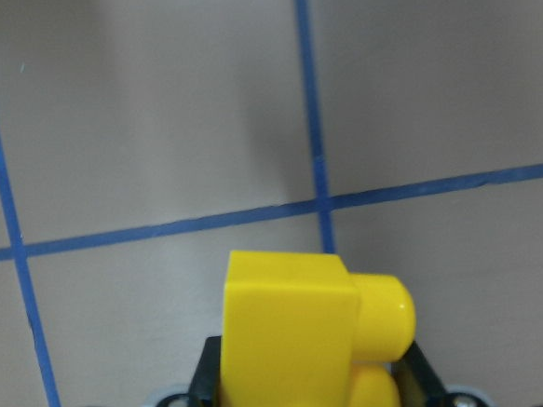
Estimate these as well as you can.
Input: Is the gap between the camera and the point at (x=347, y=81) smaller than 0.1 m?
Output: No
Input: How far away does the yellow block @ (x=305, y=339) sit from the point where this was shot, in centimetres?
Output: Looks like 12.6 cm.
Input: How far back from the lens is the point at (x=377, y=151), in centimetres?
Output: I'd estimate 31.6 cm.
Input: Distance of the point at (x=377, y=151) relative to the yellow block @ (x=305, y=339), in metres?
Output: About 0.216 m, straight-line.
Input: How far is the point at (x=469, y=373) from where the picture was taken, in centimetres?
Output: It's 33.4 cm away.
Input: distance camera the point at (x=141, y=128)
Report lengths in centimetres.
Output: About 32.5 cm.
